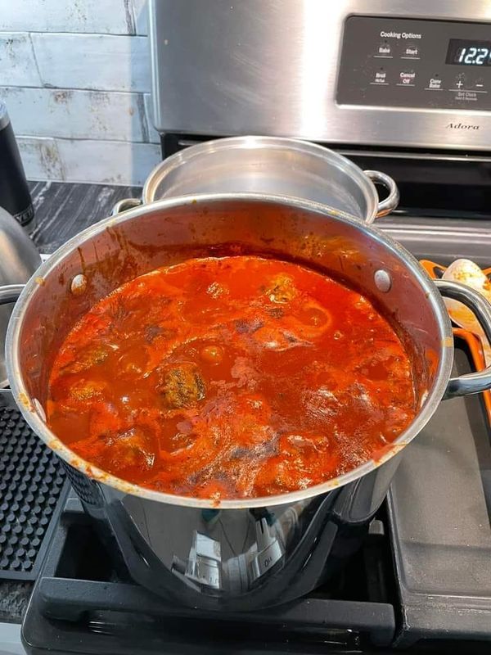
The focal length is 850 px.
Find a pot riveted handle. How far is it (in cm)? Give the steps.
Pixel: (389, 198)
Opposite edges: (379, 170), (386, 214)
Apparent span = sqrt((386 - 379)**2 + (214 - 170)**2) = 45 px
Real span ~ 4.6 cm
Distance = focal length * real span / apparent span = 850 * 4.6 / 45 = 86.9 cm
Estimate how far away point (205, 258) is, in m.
0.845
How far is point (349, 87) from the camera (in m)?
0.927
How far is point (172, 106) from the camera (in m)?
0.946
